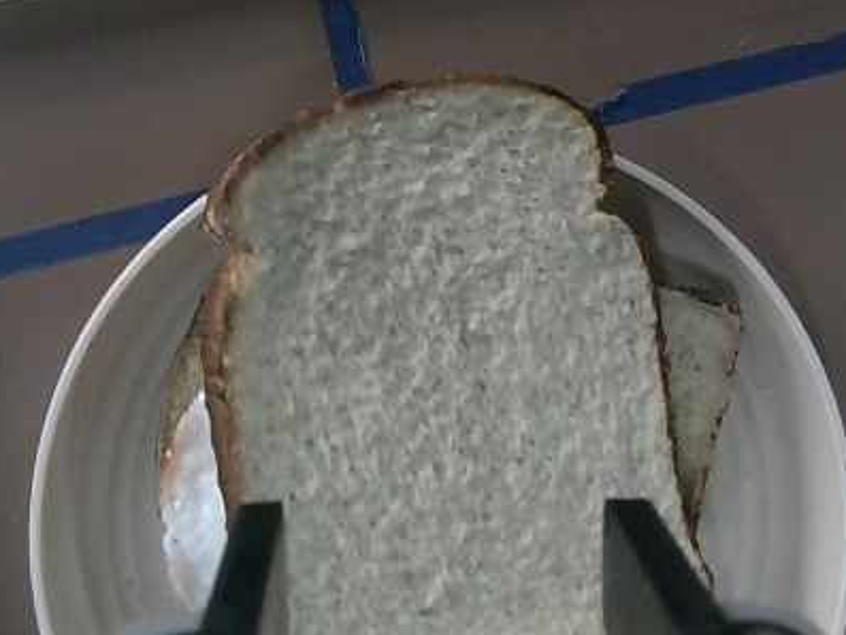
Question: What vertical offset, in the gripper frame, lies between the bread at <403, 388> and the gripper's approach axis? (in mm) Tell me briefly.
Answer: Should be 9 mm up.

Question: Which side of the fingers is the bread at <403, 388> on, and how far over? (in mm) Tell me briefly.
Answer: Around 4 mm left.

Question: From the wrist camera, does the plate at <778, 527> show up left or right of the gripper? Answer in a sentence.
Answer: I'd say right.

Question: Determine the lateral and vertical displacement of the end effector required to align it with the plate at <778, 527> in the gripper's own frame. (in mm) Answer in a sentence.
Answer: Move 93 mm right and 37 mm down.

